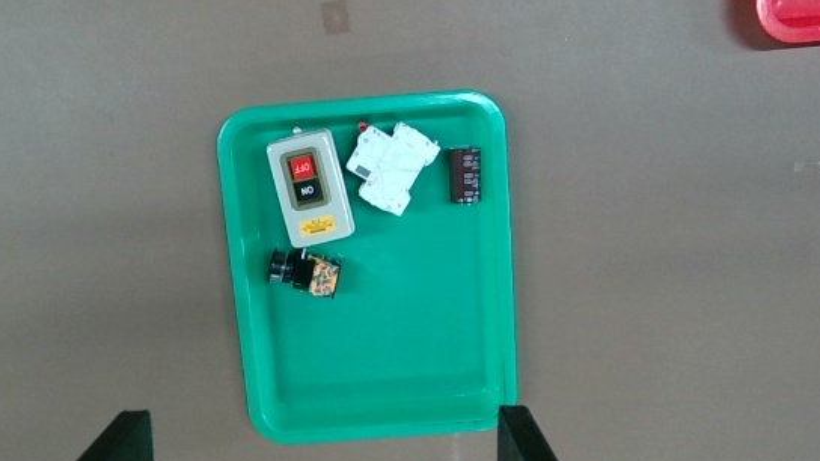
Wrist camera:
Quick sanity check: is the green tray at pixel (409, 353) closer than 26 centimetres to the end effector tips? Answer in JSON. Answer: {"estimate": false}
